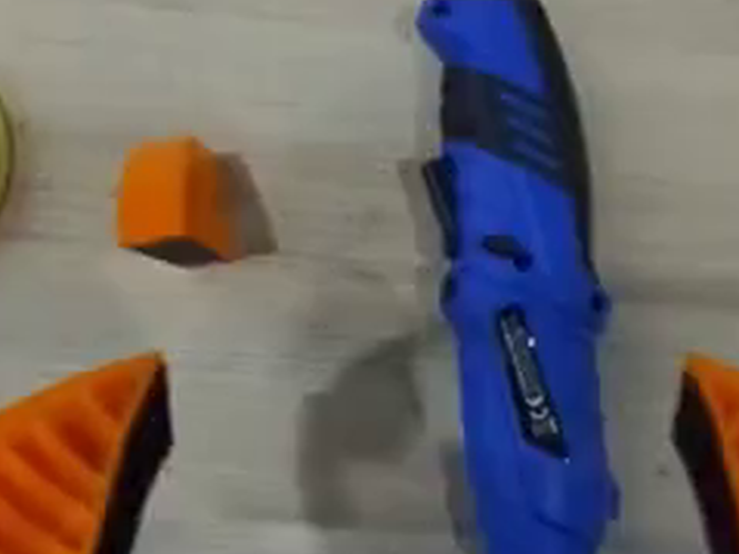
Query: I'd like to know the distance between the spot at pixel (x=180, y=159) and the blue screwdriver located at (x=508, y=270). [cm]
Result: 11 centimetres.
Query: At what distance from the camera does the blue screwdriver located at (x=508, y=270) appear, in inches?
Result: 15 inches.
